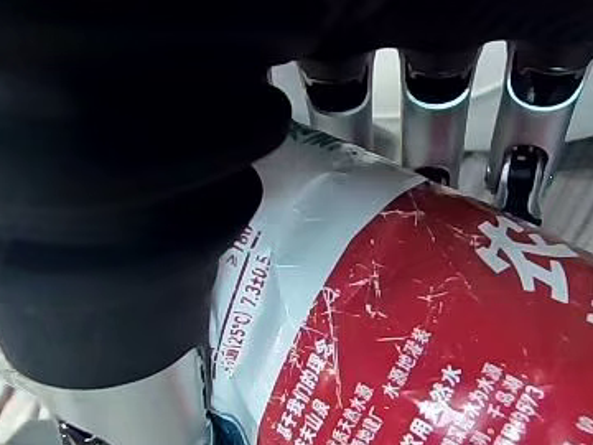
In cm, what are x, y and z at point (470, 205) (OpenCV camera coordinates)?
(3.2, -0.3, 8.9)

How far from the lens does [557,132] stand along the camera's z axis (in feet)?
0.395

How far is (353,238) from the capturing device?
3.25 inches

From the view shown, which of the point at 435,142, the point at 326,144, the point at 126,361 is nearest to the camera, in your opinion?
the point at 126,361

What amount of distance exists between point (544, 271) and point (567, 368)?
0.67 inches

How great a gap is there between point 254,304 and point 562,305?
4.9 cm

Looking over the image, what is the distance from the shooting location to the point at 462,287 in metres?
0.076

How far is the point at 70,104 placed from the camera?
0.152 ft

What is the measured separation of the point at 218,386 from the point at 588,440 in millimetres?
57

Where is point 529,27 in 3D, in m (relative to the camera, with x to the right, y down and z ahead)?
(0.033, -0.027, 0.072)

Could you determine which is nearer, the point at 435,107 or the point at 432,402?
the point at 432,402

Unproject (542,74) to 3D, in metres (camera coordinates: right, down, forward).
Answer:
(0.051, -0.031, 0.105)

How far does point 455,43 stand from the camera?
73 millimetres

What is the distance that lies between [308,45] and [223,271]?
0.129 ft

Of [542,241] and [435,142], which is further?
[435,142]

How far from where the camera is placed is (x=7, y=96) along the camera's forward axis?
0.149 feet

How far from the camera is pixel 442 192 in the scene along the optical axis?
0.091 m

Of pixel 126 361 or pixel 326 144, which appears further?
pixel 326 144

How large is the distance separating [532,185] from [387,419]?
0.087 meters

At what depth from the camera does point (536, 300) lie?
7.5 centimetres

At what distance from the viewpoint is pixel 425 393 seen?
0.232ft

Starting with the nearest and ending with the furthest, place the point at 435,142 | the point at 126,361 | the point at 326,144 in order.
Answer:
the point at 126,361 → the point at 326,144 → the point at 435,142
